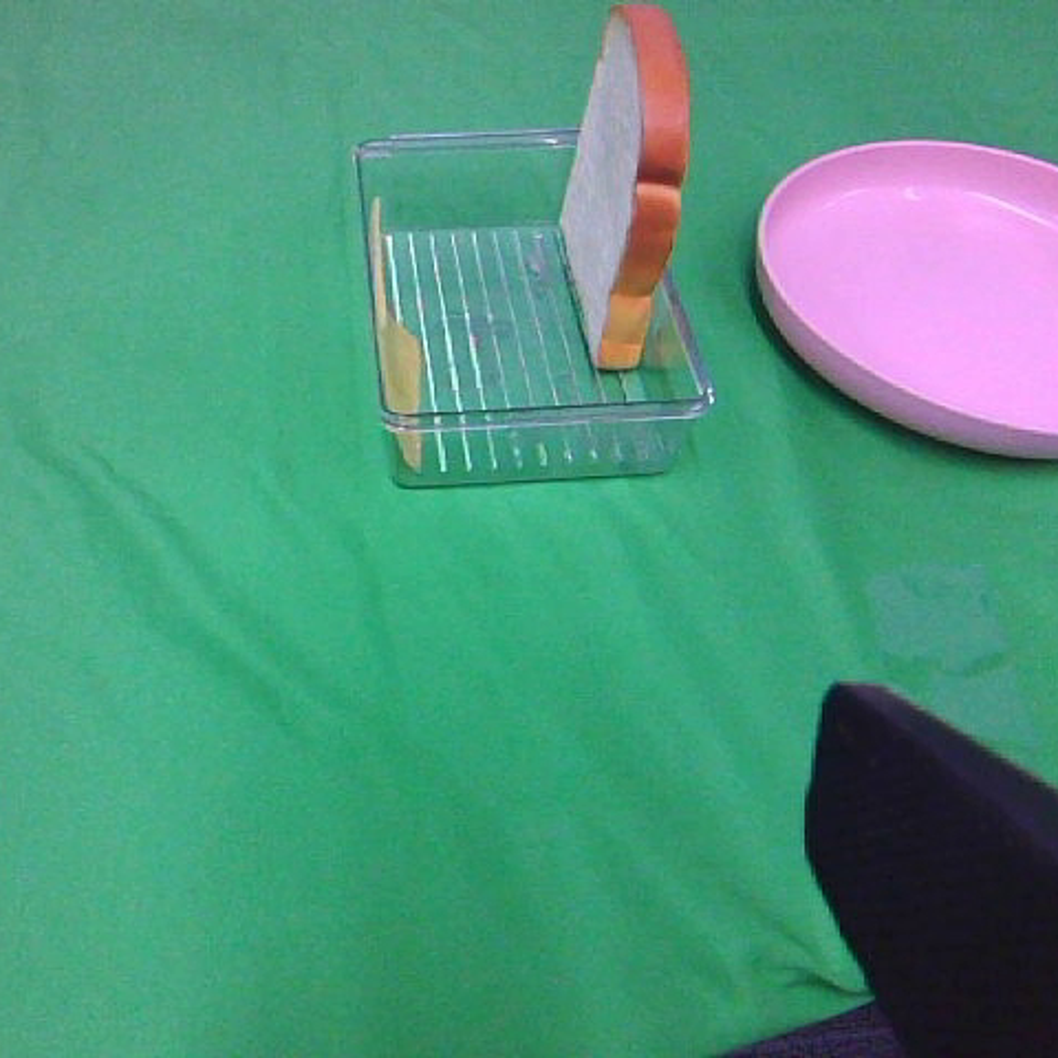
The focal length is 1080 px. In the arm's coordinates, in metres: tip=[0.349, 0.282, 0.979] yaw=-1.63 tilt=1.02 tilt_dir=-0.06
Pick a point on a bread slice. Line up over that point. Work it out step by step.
Bread slice: at (622, 208)
Where the gripper would land: below the image
Gap right in the image ≈ 0.099 m
Gap up in the image ≈ 0.316 m
Image right, in the arm's axes = (cos(yaw), sin(yaw)) = (cos(-1.63), sin(-1.63)) = (-0.059, -0.998)
Image up, in the arm's axes = (-sin(yaw), cos(yaw)) = (0.998, -0.059)
Move = gap right × image right + gap up × image up = 0.099 × (-0.059, -0.998) + 0.316 × (0.998, -0.059) = (0.310, -0.117) m
New position = tip + move = (0.349, 0.282) + (0.310, -0.117) = (0.659, 0.165) m
Distance to move = √(0.310² + (-0.117)²) = 0.331 m
Lined up before the move (within 0.02 m)? 0.331 ≥ 0.02, so no
